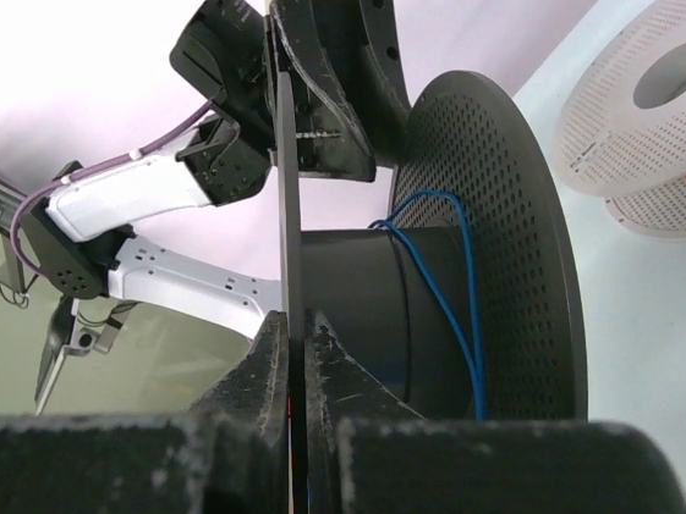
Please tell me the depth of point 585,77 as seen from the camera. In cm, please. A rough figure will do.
47 cm from the camera.

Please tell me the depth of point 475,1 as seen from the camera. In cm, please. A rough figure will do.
72 cm from the camera.

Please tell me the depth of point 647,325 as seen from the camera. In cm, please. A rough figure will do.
38 cm from the camera.

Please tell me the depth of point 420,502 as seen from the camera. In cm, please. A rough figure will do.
3 cm from the camera.

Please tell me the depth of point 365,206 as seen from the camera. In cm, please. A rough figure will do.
89 cm from the camera.

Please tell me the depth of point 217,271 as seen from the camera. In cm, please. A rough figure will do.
60 cm from the camera.

